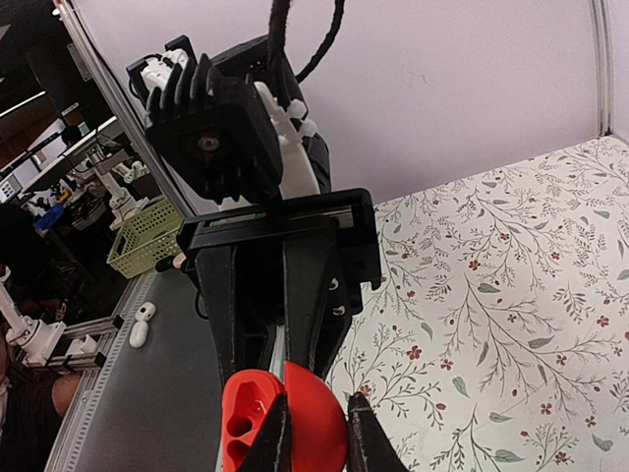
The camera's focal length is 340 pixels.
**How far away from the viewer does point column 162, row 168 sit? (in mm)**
Its depth is about 683 millimetres.

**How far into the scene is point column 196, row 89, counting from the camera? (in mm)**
I'd estimate 86 millimetres.

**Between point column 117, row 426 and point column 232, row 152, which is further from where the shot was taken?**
Point column 117, row 426, by depth.

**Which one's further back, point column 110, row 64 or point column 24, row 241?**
Point column 24, row 241 is the more distant one.

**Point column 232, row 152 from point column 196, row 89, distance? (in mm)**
About 26 millimetres.

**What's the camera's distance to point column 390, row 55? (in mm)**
553 millimetres, roughly.

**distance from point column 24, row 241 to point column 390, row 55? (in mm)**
Estimated: 2880 millimetres.

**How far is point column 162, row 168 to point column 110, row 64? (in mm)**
About 264 millimetres apart.

